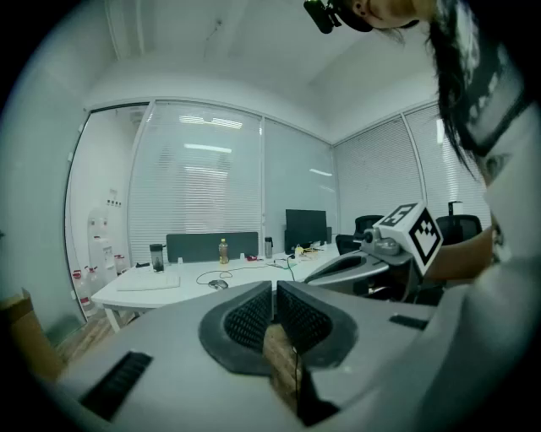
What's the distance to point 309,189 from the camera position? Use a full sentence.
Answer: From where the picture was taken, point 309,189 is about 5.4 feet away.
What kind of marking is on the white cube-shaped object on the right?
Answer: Black-and-white square marker patterns
Depth of point 297,220 minus depth of the spot seen at 219,285? Use a full sentence.
Answer: The front-to-back separation from the spot seen at 219,285 back to point 297,220 is 2.3 feet.
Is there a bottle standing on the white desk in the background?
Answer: Yes, there is a bottle standing on the white desk.
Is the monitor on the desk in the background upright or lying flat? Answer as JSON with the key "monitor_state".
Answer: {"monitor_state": "upright"}
